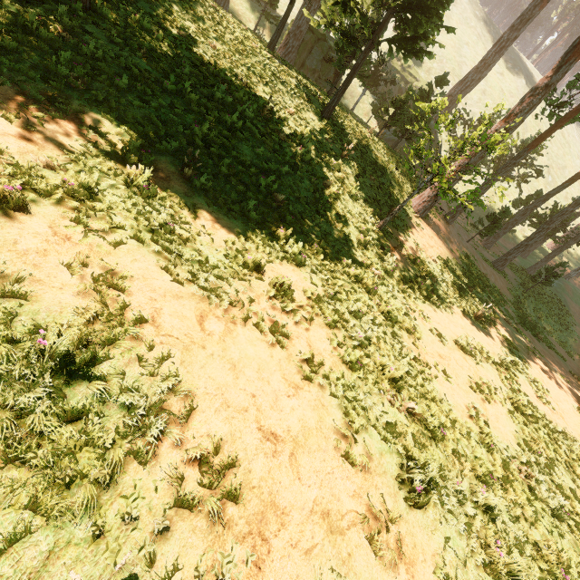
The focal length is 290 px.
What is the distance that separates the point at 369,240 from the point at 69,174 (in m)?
9.82

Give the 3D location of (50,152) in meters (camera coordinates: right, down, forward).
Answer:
(-4.48, -2.57, 5.43)

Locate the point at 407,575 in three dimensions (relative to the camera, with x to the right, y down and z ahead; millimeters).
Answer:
(1566, 3815, 3869)

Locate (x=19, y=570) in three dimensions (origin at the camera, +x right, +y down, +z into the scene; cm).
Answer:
(-206, 214, 221)

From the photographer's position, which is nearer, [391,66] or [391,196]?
[391,196]

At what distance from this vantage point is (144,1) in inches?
444

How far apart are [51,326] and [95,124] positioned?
5.67 meters

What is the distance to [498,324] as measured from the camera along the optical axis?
1481cm

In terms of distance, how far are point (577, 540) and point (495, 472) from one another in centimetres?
228

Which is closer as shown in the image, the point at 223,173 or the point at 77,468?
the point at 77,468

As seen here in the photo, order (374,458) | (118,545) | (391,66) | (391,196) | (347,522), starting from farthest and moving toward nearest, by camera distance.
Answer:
(391,66) > (391,196) > (374,458) > (347,522) > (118,545)

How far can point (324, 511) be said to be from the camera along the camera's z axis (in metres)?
3.83

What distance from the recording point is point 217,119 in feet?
30.9

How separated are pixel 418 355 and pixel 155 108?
33.1 feet

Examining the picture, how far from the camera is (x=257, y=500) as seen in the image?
3459 millimetres

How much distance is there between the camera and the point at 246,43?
14.3 meters

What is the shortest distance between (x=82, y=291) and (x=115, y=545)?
2.87 metres

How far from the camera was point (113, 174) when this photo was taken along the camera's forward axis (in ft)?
19.5

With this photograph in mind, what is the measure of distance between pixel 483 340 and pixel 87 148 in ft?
47.9

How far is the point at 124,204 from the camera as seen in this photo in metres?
5.60

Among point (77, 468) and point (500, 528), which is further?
point (500, 528)

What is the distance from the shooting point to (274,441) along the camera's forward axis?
4070 mm

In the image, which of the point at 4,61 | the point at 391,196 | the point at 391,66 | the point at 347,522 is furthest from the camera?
the point at 391,66
